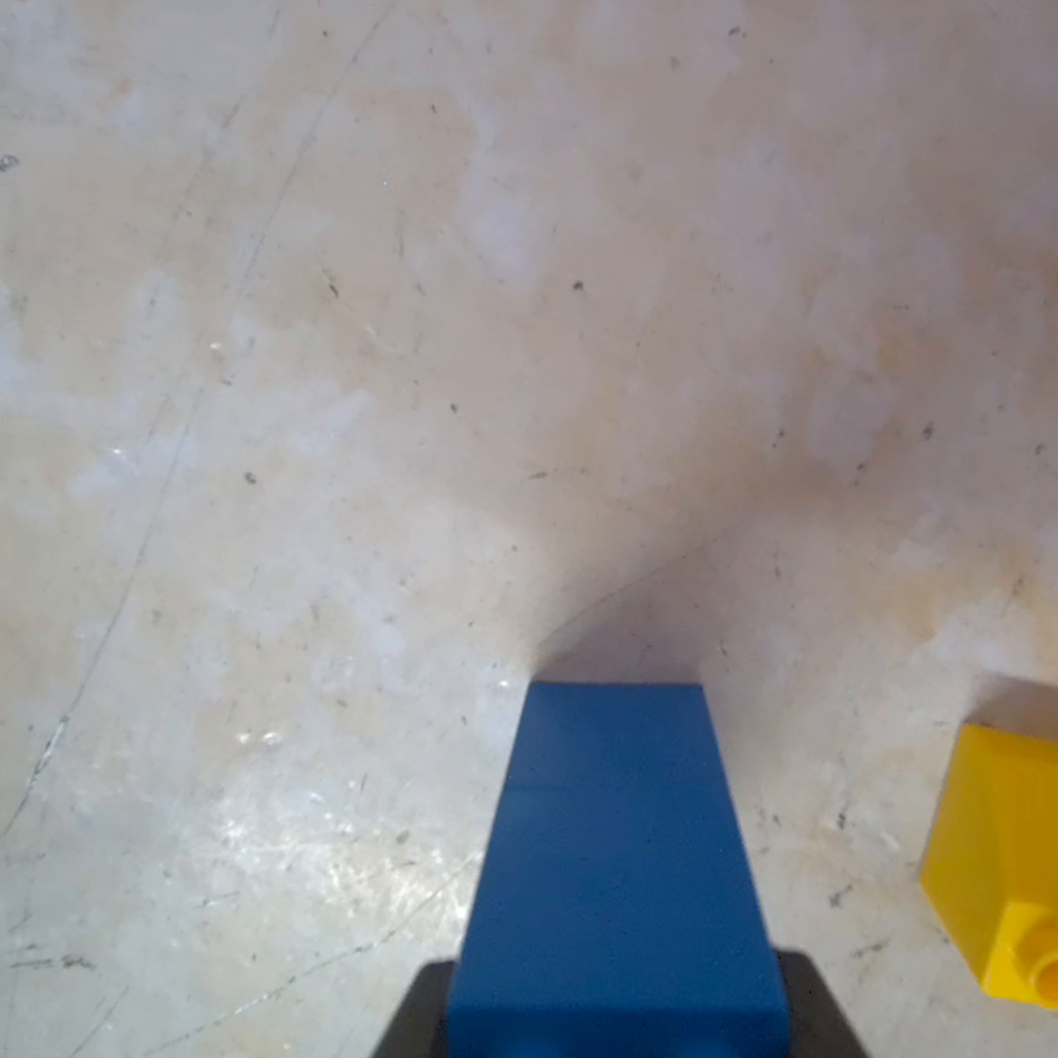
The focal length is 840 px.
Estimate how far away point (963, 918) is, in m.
0.143
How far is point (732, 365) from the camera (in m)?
0.143
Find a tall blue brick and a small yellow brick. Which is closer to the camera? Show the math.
Tall blue brick: at (617, 1008), depth ≈ 7.6 cm
Small yellow brick: at (1051, 862), depth ≈ 13.5 cm
Comparison: 7.6 < 13.5
Closer to the camera: tall blue brick
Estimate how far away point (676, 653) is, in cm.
15.3
